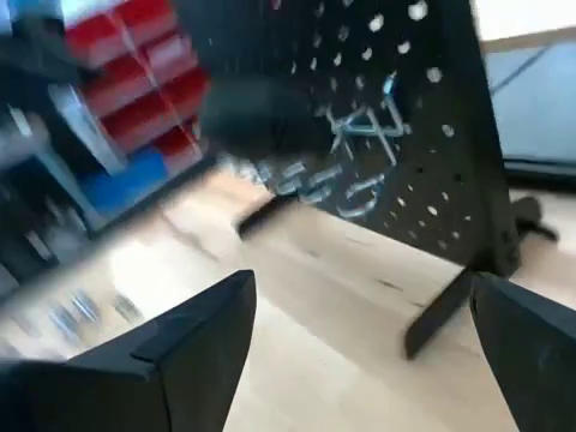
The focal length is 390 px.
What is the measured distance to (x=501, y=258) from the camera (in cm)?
18.7

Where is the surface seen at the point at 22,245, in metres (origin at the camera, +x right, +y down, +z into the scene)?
(-0.379, 0.042, 0.595)

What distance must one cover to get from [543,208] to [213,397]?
256 millimetres

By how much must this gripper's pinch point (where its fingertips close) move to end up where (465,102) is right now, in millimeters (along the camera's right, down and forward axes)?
(50, -65, 43)

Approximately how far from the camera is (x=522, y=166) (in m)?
0.271

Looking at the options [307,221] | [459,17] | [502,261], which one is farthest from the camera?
[307,221]

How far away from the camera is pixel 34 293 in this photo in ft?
1.937

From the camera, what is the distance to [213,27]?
0.315m

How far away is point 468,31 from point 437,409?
6.61 inches

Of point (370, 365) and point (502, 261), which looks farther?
point (370, 365)

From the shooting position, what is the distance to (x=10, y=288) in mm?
596

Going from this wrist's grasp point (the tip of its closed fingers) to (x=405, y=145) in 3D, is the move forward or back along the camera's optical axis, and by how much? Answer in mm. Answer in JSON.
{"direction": "forward", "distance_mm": 87}

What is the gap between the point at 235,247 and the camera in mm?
415

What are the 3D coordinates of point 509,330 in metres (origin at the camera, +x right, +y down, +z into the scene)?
(0.050, 0.026, 0.082)

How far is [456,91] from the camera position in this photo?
0.151 metres

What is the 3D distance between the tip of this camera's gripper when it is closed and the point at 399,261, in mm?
179

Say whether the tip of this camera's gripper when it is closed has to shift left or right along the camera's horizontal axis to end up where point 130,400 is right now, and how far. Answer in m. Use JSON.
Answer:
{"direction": "left", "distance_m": 0.042}

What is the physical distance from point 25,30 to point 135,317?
255mm

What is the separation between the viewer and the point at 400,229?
0.809ft

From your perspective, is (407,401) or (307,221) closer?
(407,401)

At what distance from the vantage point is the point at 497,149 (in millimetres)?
161

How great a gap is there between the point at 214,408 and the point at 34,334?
49.1 centimetres

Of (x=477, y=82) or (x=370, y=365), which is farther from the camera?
(x=370, y=365)

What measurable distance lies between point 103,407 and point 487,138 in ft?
0.535

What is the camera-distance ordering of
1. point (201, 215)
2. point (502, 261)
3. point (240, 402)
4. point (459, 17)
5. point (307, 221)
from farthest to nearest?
1. point (201, 215)
2. point (307, 221)
3. point (240, 402)
4. point (502, 261)
5. point (459, 17)

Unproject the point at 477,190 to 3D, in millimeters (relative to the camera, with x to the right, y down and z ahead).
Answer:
(88, -12, 172)

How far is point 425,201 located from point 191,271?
0.282 metres
